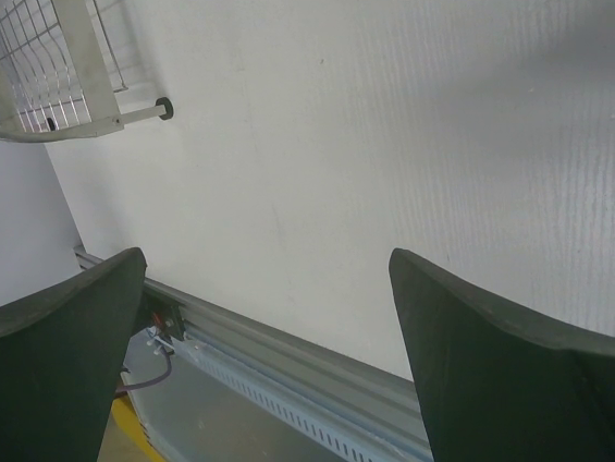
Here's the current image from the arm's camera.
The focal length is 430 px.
[request] What distance separates the aluminium rail at column 279, row 359 from the camera?
[reply] Roughly 478 mm.
[request] Which way must you shift to be aligned with the aluminium rail at column 279, row 359: left or right?
[reply] From what I can see, right.
